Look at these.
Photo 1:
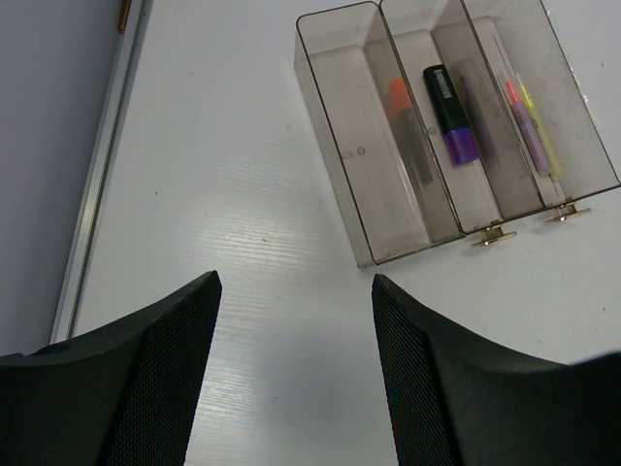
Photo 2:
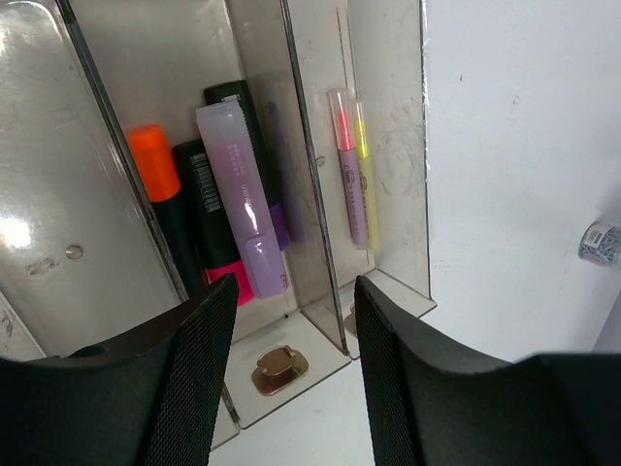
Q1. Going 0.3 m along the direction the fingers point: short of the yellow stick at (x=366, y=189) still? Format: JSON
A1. {"result": false}

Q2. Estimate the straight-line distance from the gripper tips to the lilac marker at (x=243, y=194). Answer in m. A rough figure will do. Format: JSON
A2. {"result_m": 0.07}

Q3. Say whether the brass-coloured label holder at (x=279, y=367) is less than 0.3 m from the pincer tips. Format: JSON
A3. {"result": true}

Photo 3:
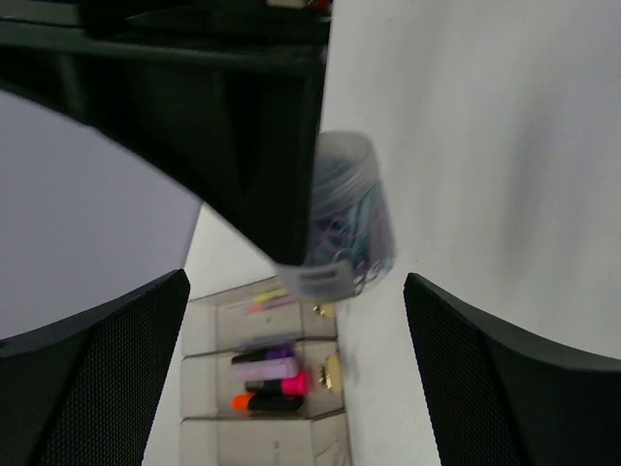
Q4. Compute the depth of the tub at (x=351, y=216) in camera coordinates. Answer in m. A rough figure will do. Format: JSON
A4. {"result_m": 0.14}

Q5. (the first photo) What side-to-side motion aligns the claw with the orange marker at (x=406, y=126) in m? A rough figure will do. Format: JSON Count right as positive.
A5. {"right_m": 0.09}

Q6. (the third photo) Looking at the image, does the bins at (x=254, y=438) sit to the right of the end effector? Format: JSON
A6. {"result": false}

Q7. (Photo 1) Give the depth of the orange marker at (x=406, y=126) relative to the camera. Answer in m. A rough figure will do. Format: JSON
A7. {"result_m": 0.35}

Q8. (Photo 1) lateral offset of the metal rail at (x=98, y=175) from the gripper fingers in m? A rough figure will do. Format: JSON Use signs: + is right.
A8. {"right_m": -0.20}

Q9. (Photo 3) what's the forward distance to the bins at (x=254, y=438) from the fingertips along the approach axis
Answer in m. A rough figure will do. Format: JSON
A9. {"result_m": 0.03}

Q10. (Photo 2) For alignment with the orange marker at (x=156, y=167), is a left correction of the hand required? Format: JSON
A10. {"result": true}

